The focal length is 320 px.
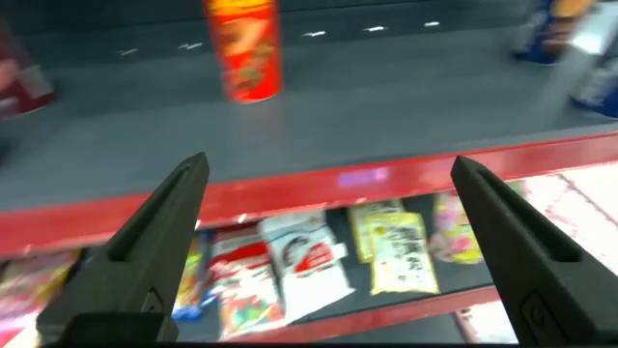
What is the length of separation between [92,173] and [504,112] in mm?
450

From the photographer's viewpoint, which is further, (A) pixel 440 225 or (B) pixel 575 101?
(A) pixel 440 225

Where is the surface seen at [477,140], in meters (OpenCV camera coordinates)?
(0.178, -0.041, 0.327)

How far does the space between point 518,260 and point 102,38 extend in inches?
22.72

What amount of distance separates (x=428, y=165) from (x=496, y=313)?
97.8cm

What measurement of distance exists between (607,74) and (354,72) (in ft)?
0.94

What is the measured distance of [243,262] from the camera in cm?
64.6

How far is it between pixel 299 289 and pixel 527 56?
0.55 meters

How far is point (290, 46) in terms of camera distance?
514 mm

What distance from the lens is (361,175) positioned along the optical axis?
31.1 cm

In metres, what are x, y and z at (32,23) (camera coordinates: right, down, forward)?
(-0.387, -0.220, 0.443)

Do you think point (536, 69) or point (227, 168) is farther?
point (536, 69)

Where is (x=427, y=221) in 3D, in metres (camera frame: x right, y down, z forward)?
(0.292, 0.102, 0.764)

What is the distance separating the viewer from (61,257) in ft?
2.23

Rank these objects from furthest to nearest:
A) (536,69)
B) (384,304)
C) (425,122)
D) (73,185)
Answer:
(384,304), (536,69), (425,122), (73,185)

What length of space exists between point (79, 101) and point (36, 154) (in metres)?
0.11

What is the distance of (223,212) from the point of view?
30.5 cm

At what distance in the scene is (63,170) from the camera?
315mm

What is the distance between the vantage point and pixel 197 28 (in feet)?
1.57

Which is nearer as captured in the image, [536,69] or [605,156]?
[605,156]

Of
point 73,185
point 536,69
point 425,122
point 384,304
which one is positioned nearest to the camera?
point 73,185

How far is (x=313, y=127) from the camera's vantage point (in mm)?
355

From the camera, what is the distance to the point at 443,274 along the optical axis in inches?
26.56
